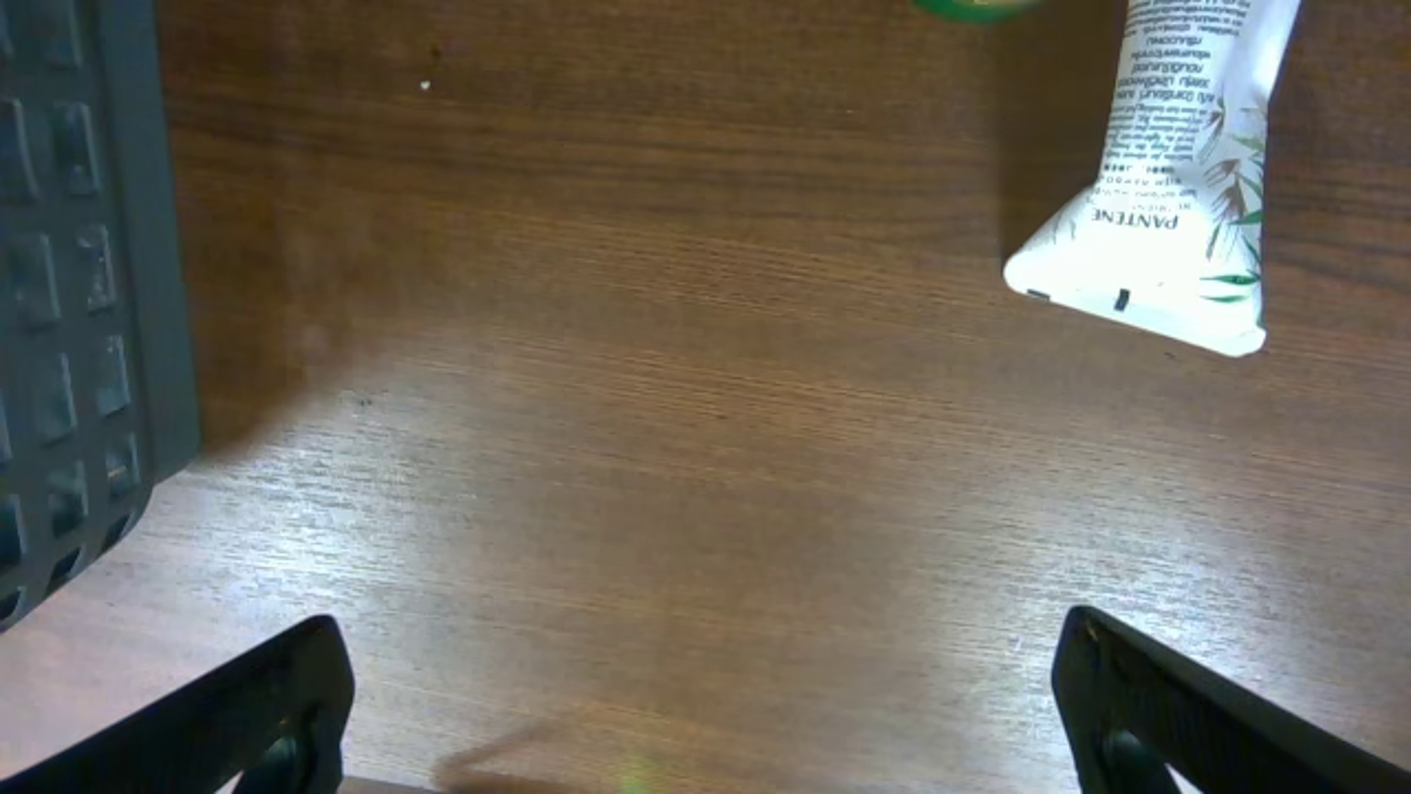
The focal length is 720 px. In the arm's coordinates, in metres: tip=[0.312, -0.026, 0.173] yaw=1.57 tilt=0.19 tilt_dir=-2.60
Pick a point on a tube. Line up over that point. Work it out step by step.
Tube: pixel (1143, 254)
Spot straight below the gripper: (753, 347)
Error right in the image: about 0.113 m
Error up in the image: about 0.040 m
Image right, in the arm's axes = (cos(yaw), sin(yaw)) = (cos(1.57), sin(1.57)) = (0.001, 1.000)
Image up, in the arm's axes = (-sin(yaw), cos(yaw)) = (-1.000, 0.001)
Move = error right * image right + error up * image up = 0.113 * (0.001, 1.000) + 0.040 * (-1.000, 0.001) = (-0.040, 0.113) m
Goal = tip + move = (0.312, -0.026) + (-0.040, 0.113) = (0.272, 0.087) m
Length of the move = sqrt((-0.040)^2 + 0.113^2) = 0.120 m
Lined up already (within 0.02 m)? 0.120 >= 0.02, so no
